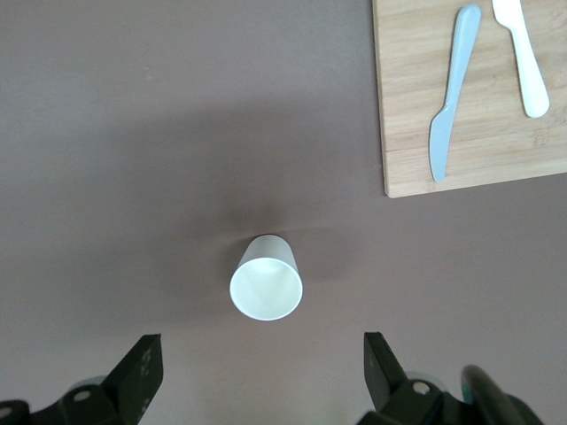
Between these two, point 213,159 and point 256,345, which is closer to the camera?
point 213,159

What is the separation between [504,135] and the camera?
37.3 cm

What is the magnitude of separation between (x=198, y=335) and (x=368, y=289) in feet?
0.802

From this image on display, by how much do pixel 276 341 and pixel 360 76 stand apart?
1.179 ft

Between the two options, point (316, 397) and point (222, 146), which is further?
point (316, 397)

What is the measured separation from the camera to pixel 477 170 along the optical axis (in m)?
0.386

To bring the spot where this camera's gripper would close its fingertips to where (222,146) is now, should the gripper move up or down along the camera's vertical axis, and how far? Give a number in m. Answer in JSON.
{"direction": "up", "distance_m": 0.136}

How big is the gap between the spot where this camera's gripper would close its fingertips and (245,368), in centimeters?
37.9

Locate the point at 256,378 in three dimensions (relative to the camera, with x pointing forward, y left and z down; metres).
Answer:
(0.506, 0.043, 0.244)

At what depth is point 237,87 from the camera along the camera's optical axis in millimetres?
365

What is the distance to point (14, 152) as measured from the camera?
387mm

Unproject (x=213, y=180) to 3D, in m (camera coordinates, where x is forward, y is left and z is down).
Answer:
(0.401, 0.084, -0.039)

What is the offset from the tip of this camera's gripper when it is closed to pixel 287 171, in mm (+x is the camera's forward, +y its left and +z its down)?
(234, -13, -109)

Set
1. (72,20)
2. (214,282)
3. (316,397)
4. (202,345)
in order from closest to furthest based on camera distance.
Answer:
(72,20) < (214,282) < (202,345) < (316,397)

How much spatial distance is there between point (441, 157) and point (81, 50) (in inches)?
15.73

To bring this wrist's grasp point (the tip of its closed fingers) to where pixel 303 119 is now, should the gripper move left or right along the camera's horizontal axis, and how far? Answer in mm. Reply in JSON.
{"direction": "right", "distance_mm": 30}

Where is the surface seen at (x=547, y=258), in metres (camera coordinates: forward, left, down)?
(0.439, -0.338, 0.058)

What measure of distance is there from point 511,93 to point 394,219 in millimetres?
181

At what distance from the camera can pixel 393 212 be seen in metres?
0.416

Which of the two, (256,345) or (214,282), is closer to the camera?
(214,282)

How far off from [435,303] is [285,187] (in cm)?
26.0

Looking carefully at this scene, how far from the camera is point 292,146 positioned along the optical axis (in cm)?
38.8

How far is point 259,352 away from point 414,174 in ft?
1.056

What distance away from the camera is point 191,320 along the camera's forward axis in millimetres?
470

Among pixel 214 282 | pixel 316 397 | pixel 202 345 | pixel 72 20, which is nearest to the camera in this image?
pixel 72 20

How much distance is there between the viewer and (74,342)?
1.579 ft

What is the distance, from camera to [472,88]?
1.168ft
